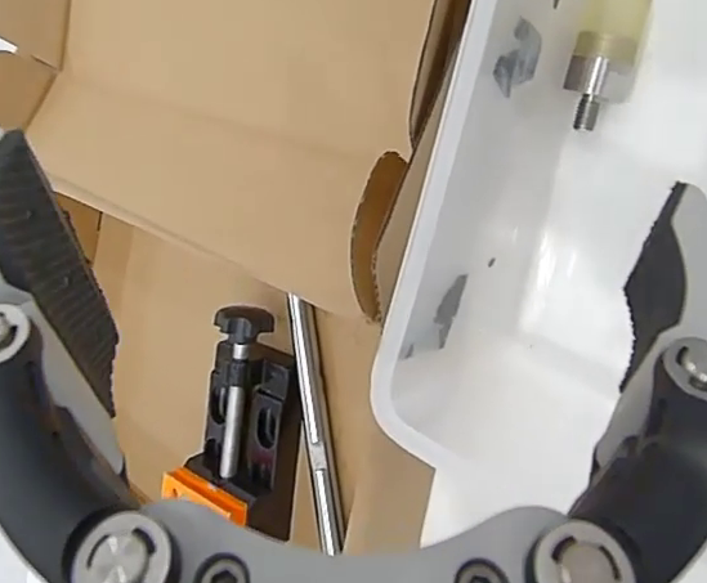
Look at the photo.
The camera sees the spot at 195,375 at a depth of 42.6 cm.
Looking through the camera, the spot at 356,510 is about 28.2 cm away.
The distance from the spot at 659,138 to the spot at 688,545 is 20.9 cm.
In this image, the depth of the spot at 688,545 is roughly 7.5 cm.
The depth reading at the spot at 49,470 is 7.5 cm.
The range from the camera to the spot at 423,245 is 21.1 cm.
